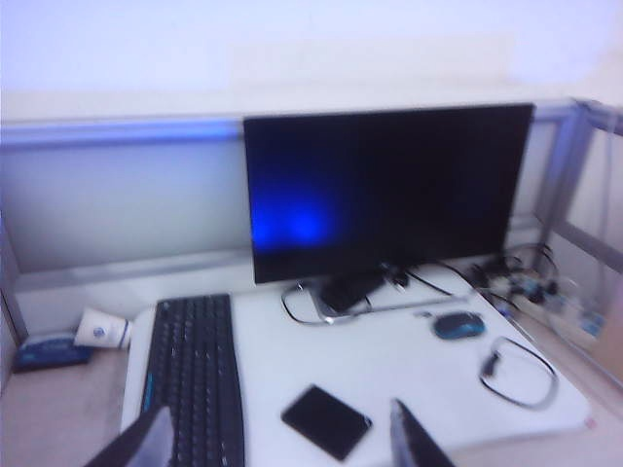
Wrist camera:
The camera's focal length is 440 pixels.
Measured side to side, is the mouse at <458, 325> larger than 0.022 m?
yep

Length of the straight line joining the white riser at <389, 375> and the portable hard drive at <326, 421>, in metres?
0.153 m

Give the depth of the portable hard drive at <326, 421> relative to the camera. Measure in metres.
0.665 m

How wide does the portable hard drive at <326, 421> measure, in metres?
0.079 m

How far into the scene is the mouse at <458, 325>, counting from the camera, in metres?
0.843 m

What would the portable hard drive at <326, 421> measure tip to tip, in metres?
0.115 m

